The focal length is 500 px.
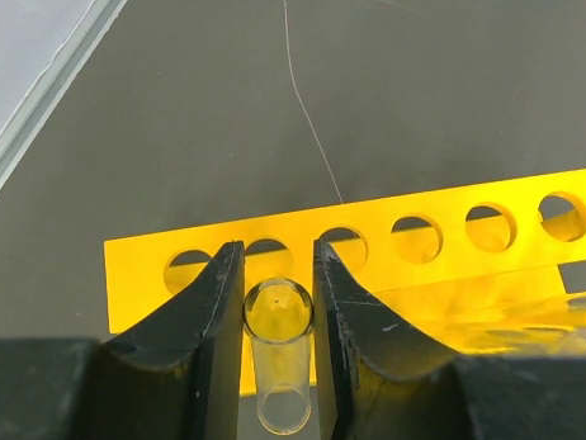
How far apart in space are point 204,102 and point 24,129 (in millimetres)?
130

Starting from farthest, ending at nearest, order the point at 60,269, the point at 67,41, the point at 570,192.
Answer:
the point at 67,41 > the point at 60,269 > the point at 570,192

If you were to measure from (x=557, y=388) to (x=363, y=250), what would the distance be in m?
0.18

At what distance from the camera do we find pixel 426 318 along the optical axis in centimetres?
26.5

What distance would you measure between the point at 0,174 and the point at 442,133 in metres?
0.29

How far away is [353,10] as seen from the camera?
34.1 centimetres

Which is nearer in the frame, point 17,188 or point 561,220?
point 561,220

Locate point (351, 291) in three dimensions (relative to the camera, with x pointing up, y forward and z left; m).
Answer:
(-0.015, 0.104, -0.012)

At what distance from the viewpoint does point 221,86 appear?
12.77 inches

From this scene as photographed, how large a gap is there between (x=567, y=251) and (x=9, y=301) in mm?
294

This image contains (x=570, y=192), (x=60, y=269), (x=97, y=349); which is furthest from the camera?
(x=60, y=269)

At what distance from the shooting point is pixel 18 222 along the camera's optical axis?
0.30 meters

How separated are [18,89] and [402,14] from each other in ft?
0.91

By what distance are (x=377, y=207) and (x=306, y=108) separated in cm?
13.0

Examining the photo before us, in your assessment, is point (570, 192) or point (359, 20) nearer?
point (570, 192)

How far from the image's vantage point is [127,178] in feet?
1.01

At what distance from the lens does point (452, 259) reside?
208 millimetres

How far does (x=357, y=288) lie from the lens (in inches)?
4.19

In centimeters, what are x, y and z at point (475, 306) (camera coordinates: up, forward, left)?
(-4.6, 27.1, -9.7)

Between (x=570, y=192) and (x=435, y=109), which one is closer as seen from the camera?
(x=570, y=192)

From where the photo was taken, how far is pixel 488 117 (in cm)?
32.2

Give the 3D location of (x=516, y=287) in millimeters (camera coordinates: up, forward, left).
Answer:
(-36, 276, -122)

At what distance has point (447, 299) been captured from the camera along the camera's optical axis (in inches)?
10.55
